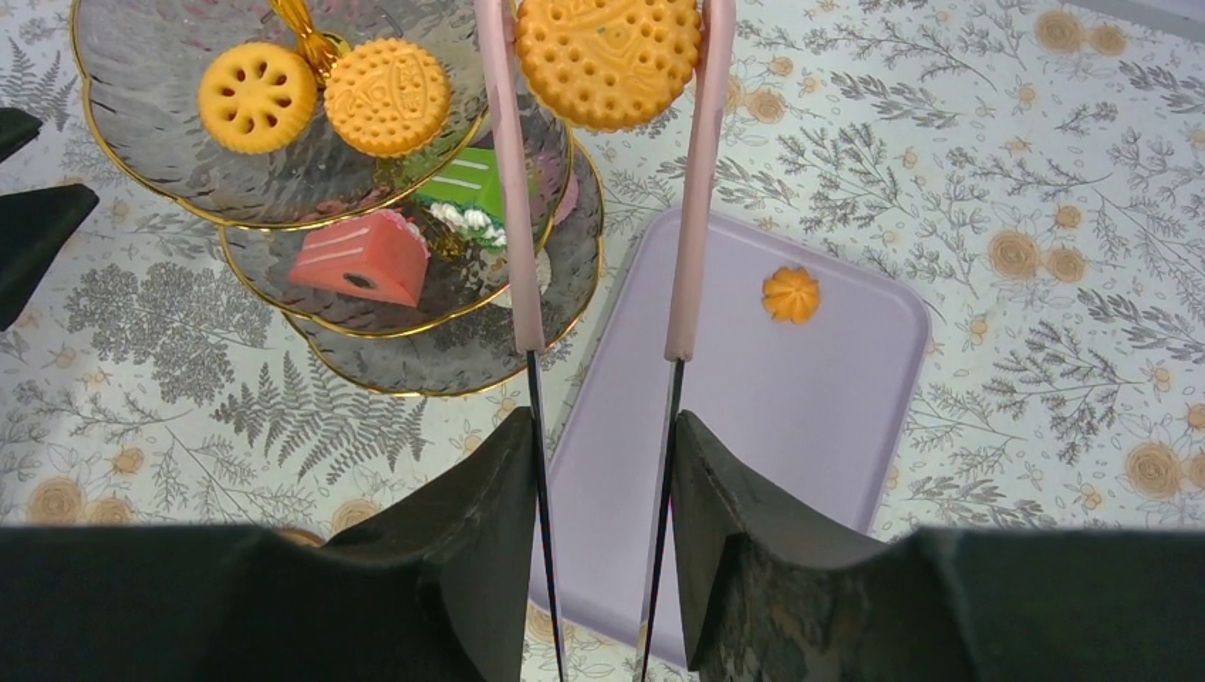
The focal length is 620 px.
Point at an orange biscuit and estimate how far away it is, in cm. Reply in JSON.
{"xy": [387, 84], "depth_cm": 23.2}
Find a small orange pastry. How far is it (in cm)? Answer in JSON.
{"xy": [789, 290], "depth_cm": 44.8}
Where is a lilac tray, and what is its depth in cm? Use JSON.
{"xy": [796, 391], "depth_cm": 44.5}
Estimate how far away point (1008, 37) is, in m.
0.50
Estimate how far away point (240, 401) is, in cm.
44.3
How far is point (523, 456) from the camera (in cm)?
11.7
